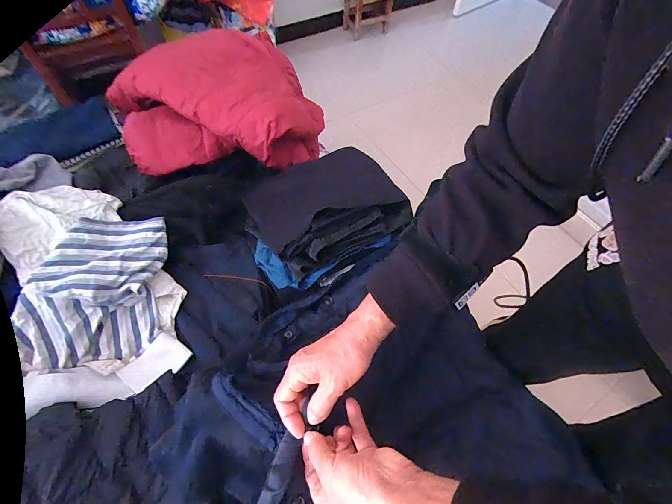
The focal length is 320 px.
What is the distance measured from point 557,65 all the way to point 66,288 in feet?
2.262

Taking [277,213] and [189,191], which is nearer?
[277,213]

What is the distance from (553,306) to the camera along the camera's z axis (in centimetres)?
56.2

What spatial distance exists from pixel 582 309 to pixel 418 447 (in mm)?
355

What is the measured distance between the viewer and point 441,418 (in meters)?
0.561

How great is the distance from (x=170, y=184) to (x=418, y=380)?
64.5 cm

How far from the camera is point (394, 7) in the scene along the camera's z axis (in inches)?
83.57

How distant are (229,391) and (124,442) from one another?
0.192 metres

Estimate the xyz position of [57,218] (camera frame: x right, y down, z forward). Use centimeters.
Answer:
(-49.4, -5.9, 57.4)

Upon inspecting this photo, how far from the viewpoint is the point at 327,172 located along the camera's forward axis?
0.658 metres

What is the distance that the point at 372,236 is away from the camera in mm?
593

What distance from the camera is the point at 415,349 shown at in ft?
1.991

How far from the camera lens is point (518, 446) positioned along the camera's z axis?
51.9cm

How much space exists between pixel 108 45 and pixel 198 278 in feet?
3.513

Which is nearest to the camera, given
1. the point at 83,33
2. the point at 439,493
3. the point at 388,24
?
the point at 439,493

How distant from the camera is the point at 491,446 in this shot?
52.6cm

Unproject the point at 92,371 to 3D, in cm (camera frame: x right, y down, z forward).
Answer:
(-40.0, 19.7, 53.1)

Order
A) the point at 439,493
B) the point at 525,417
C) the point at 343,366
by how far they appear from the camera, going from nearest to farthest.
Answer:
the point at 439,493 < the point at 343,366 < the point at 525,417

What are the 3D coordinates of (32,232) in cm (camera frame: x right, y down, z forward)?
(-52.4, -3.3, 55.8)

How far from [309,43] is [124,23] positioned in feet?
3.567

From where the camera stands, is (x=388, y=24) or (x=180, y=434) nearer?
(x=180, y=434)

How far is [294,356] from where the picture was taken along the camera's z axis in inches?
13.89

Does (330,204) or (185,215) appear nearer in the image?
(330,204)
